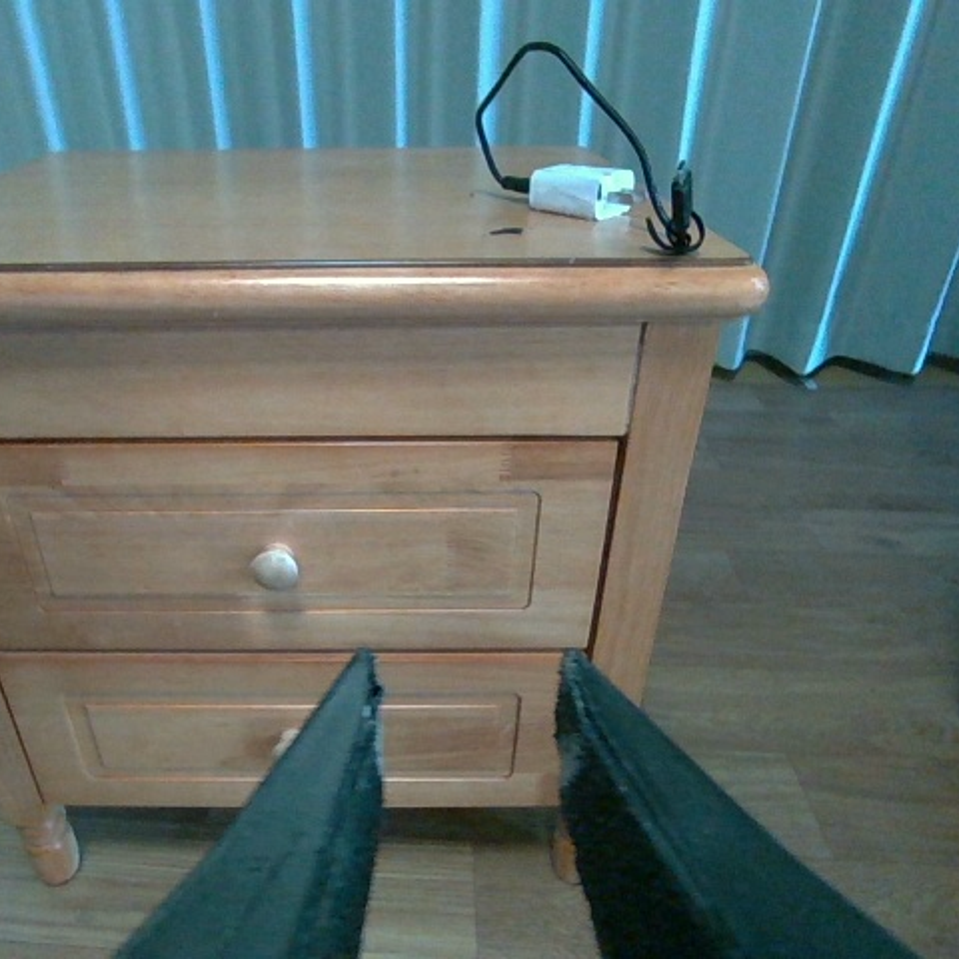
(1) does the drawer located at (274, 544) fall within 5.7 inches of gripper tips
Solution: No.
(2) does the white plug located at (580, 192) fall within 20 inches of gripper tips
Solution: Yes.
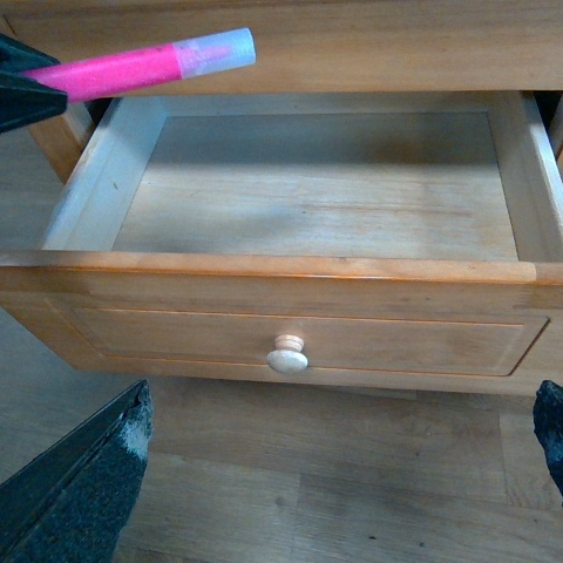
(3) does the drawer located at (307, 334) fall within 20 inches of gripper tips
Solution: Yes.
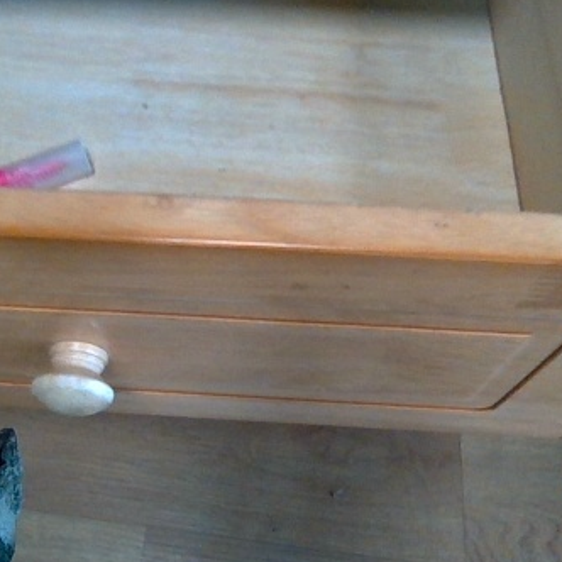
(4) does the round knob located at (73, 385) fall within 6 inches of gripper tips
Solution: Yes.
